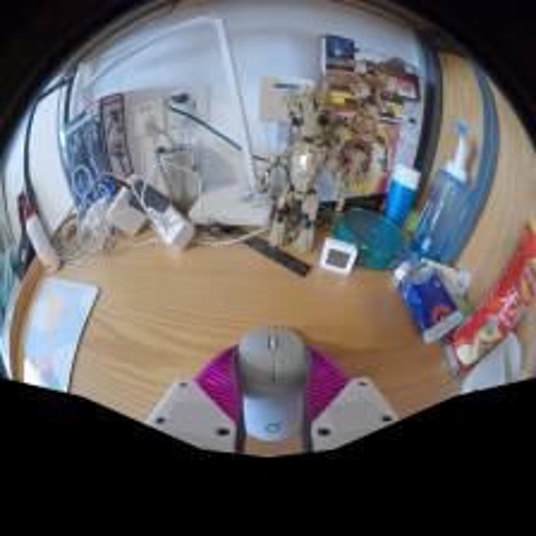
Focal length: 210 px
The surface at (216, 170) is 57 millimeters above the table.
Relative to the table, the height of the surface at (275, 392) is 66 millimeters.
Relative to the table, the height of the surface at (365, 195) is 50 millimeters.
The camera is 203 millimeters above the table.
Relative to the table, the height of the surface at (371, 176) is 90 millimeters.
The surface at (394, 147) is 158 millimeters above the table.
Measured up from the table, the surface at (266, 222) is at 16 millimeters.
